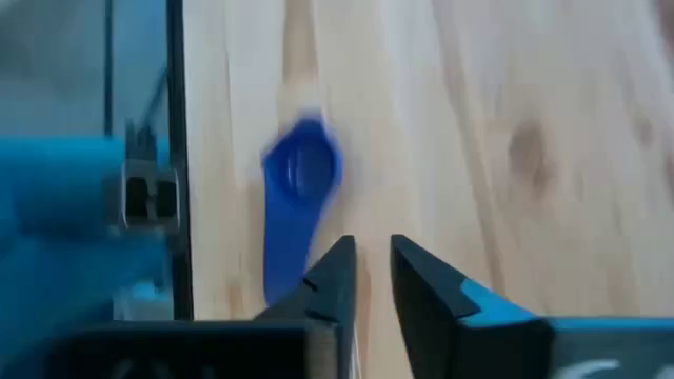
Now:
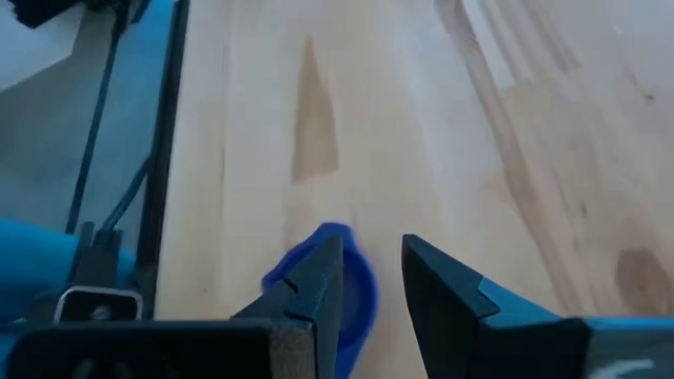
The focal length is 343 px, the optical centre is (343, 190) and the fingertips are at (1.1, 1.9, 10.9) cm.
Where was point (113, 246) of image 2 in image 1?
[151, 142]
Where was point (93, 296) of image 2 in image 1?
[144, 179]
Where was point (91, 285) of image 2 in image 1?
[141, 172]
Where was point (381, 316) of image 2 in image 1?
[346, 180]
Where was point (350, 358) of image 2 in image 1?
[320, 203]
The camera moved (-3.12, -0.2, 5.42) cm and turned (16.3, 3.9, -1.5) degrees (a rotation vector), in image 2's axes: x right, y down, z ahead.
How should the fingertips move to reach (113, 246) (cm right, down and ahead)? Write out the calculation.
In image 1: (151, 142)
Lens distortion: small, but the point shifts too little to triangulate reliably
Estimated depth ≈ 21.3 cm
Right of the camera ≈ -14.5 cm
Down from the camera ≈ 3.5 cm
From the fingertips = (right, down, depth) − fingertips = (-14.5, 3.5, 21.3) − (1.1, 1.9, 10.9) = (-15.6, 1.6, 10.4) cm
Between the fingers? no
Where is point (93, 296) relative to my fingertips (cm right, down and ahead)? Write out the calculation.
In image 1: (144, 179)
Lens distortion: small, but the point shifts too little to triangulate reliably
Estimated depth ≈ 18.3 cm
Right of the camera ≈ -13.6 cm
Down from the camera ≈ 5.7 cm
From the fingertips = (right, down, depth) − fingertips = (-13.6, 5.7, 18.3) − (1.1, 1.9, 10.9) = (-14.7, 3.8, 7.4) cm
Between the fingers? no
